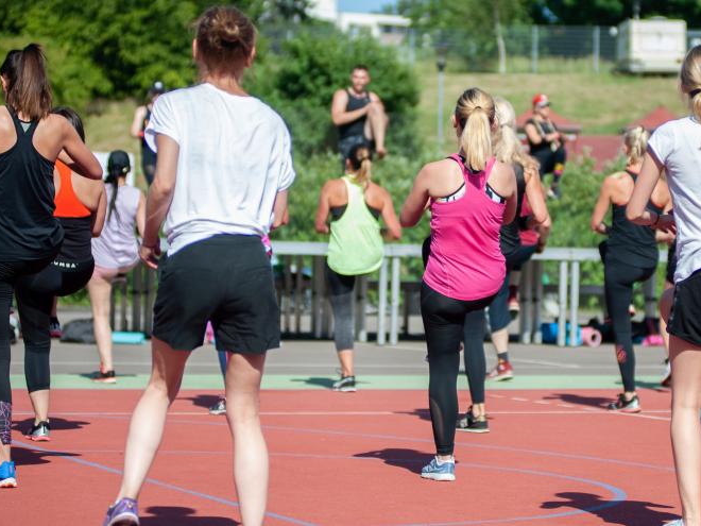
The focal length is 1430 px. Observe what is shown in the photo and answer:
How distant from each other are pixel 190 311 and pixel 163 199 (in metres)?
0.41

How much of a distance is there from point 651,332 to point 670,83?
144 feet

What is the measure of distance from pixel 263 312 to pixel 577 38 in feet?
194

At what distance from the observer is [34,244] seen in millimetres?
6972

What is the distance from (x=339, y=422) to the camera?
31.3 ft

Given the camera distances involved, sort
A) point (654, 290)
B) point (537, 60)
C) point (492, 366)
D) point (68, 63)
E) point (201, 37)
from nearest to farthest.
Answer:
point (201, 37)
point (492, 366)
point (654, 290)
point (68, 63)
point (537, 60)

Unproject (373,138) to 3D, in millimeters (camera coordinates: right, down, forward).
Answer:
(298, -1621, 18592)

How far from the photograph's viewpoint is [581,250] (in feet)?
53.5

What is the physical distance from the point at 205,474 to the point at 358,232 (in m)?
4.75

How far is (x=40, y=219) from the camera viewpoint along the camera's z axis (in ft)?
23.1

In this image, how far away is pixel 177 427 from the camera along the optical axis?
9.09m

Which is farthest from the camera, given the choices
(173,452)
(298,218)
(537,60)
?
(537,60)

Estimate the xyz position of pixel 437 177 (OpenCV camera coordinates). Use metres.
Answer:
(0.46, -0.45, 7.50)

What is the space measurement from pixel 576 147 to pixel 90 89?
1634 cm

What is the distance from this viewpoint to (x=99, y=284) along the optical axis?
39.0ft

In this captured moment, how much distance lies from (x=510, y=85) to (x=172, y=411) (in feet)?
160

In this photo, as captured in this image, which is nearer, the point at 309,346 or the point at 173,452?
the point at 173,452

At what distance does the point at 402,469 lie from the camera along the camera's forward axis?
7683 millimetres

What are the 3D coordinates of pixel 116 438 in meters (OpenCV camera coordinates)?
(-1.39, 1.04, 8.50)

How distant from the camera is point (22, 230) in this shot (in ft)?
22.8

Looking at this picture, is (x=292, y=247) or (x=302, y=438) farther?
(x=292, y=247)

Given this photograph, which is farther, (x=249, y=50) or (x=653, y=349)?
(x=653, y=349)

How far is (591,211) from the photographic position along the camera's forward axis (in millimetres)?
23296
